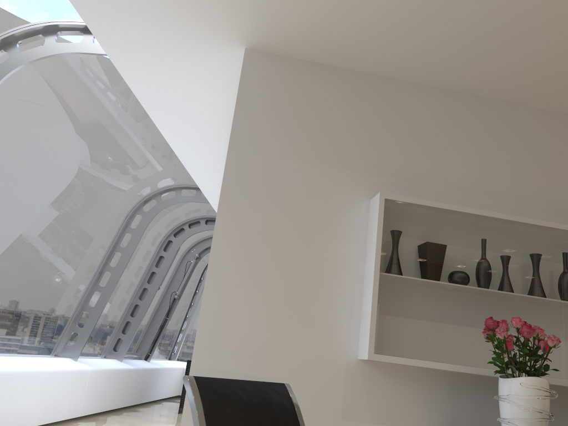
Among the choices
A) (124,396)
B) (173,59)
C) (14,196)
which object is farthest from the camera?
(124,396)

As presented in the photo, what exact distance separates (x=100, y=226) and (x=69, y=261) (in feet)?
2.01

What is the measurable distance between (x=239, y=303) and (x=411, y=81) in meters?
1.82

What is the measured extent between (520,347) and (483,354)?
14.5 inches

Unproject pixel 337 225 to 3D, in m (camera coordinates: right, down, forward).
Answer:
(0.31, 0.07, 2.89)

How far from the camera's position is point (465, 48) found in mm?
2841

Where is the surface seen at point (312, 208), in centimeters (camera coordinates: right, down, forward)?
(17, -2, 289)

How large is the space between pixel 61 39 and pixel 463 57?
299cm

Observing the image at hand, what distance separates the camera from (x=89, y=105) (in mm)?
4748

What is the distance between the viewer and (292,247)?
2.81 meters

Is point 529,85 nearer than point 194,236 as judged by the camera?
Yes

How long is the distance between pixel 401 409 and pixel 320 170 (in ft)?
4.65

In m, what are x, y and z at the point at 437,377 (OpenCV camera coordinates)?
(0.86, 0.92, 2.74)

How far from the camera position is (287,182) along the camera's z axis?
291 centimetres

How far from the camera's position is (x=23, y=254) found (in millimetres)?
5119

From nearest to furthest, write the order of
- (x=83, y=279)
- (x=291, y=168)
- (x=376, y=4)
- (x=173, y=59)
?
(x=376, y=4) → (x=291, y=168) → (x=173, y=59) → (x=83, y=279)

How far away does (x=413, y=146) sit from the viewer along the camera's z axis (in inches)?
122

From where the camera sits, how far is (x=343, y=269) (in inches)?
111

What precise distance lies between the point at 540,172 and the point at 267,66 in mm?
1894

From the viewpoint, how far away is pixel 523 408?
86.0 inches

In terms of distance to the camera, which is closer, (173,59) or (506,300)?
(506,300)

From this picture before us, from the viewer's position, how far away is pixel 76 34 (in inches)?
148

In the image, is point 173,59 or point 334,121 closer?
point 334,121
